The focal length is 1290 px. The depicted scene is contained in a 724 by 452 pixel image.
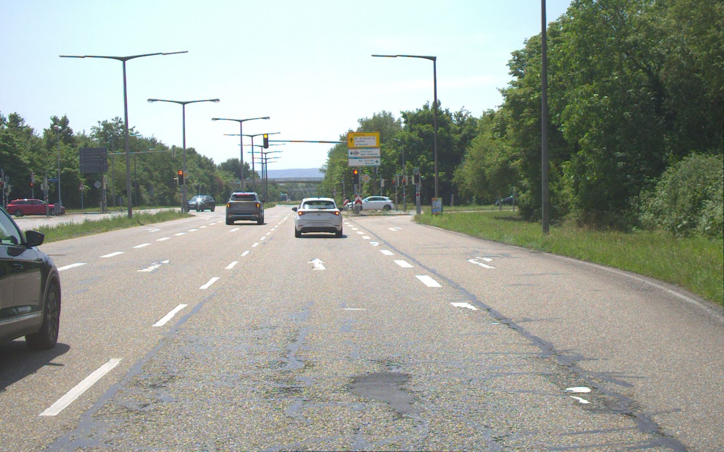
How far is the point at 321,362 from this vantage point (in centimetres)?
1142

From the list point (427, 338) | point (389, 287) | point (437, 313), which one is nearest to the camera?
point (427, 338)

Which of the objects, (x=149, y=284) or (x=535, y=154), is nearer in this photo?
(x=149, y=284)

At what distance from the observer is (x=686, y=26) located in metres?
46.0

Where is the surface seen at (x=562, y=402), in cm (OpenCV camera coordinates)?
(146, 130, 928)

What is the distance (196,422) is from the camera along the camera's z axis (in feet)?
28.0

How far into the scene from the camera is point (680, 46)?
46.5 metres

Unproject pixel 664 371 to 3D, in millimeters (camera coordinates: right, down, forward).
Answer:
(2569, 1260, 10899)

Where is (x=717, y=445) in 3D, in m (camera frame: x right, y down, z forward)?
(2.15, 1.34, 7.75)

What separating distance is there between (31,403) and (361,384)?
102 inches

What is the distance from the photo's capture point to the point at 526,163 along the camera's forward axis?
61265 mm

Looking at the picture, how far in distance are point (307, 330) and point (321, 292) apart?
17.1ft

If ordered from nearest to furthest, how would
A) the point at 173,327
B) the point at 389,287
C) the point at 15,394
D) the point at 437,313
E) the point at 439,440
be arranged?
the point at 439,440
the point at 15,394
the point at 173,327
the point at 437,313
the point at 389,287

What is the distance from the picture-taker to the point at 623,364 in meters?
11.3

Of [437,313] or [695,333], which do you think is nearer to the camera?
[695,333]

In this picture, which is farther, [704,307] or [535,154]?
[535,154]

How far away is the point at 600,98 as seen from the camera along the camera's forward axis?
47.0 m

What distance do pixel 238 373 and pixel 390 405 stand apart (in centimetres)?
197

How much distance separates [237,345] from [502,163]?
55.5 m

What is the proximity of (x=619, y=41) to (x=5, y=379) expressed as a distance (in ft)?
147

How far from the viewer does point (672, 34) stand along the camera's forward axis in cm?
4712

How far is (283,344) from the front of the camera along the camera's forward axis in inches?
500

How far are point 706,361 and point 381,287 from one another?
9.15 meters
